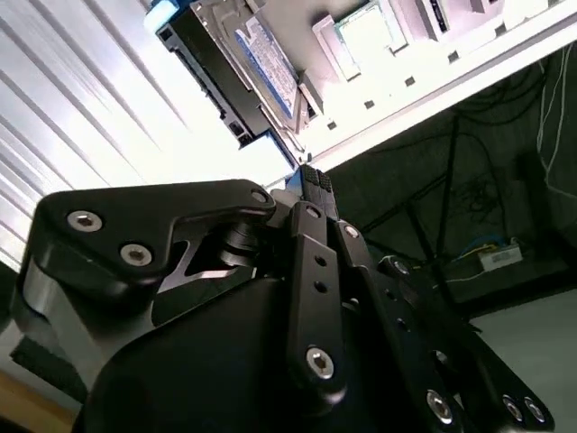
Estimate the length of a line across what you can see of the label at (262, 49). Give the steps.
Physical span ~ 5.8 cm
Edges: (245, 22), (294, 101)
Span in pixels = sqrt((294 - 245)**2 + (101 - 22)**2) = 93 px
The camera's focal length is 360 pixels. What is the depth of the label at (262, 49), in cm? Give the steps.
Depth = focal length * physical span / span in pixels = 360 * 5.8 / 93 = 22.5 cm
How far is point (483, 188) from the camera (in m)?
1.304
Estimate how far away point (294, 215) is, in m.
0.119
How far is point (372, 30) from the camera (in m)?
0.280
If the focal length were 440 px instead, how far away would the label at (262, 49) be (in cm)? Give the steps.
Depth = focal length * physical span / span in pixels = 440 * 5.8 / 93 = 27.4 cm
